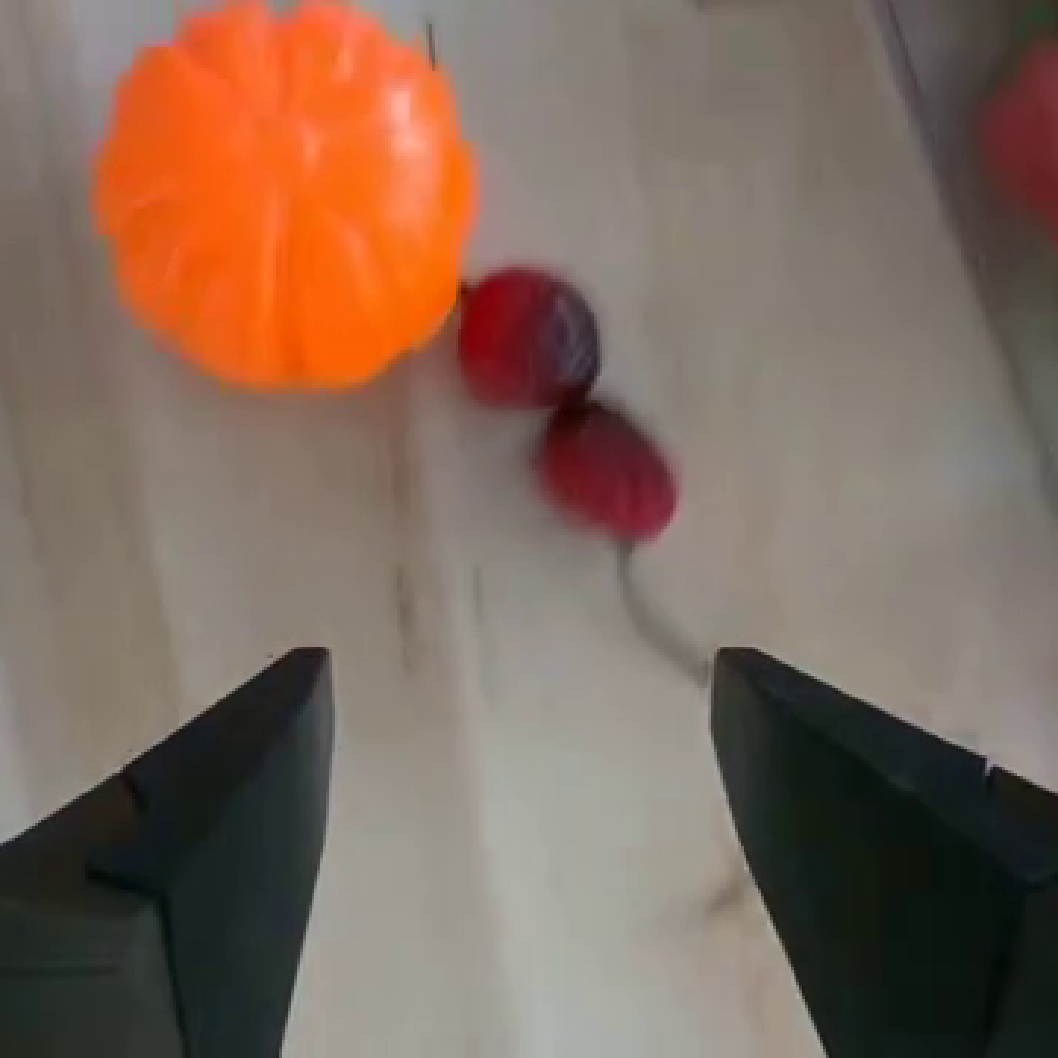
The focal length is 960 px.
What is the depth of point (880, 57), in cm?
16.5
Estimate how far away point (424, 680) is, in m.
0.158
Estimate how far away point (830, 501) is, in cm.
16.8
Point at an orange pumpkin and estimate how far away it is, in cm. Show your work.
Location: (280, 163)
Edge pixels: (95, 195), (474, 195)
Apparent size = 474 − 95 = 379 px
Actual size ≈ 4.9 cm
Distance = focal length × actual size / apparent size = 960 × 4.9 / 379 = 12.4 cm
